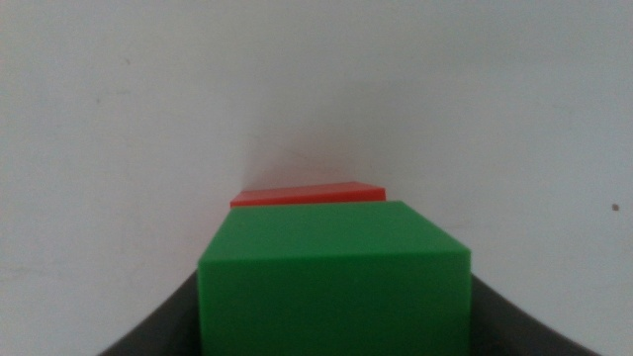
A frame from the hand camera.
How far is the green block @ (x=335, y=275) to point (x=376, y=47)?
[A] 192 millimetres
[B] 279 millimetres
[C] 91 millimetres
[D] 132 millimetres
D
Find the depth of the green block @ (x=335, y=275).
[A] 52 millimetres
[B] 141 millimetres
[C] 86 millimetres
C
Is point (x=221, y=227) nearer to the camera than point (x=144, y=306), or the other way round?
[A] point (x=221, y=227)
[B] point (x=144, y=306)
A
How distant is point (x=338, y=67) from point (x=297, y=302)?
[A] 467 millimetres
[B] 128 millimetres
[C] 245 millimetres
B
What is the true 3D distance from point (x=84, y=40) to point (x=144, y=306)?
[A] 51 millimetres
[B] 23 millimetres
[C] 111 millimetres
C
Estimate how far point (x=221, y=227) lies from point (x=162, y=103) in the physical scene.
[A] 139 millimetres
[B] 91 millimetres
B
